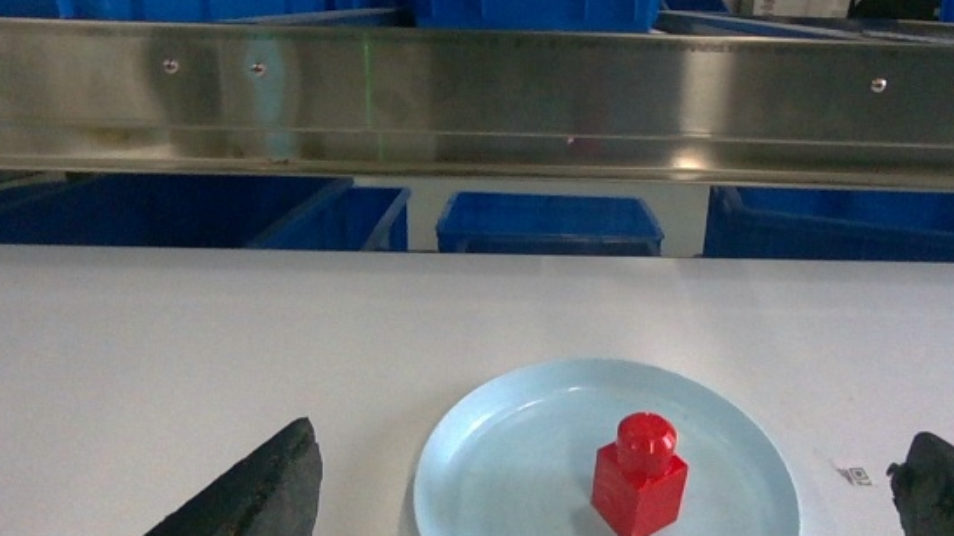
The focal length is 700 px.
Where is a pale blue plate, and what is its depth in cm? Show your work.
Location: (511, 531)
Edge pixels: (415, 512), (797, 512)
Apparent span = 797 - 415 = 382 px
Physical span ~ 17.7 cm
Distance from the camera = focal length * physical span / apparent span = 700 * 17.7 / 382 = 32.4 cm
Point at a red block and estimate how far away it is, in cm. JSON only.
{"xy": [640, 475], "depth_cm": 30.4}
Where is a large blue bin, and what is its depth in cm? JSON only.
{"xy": [756, 222], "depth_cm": 76.8}
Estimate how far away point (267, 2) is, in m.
0.69
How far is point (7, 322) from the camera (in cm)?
46.3
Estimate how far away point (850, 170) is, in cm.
49.0
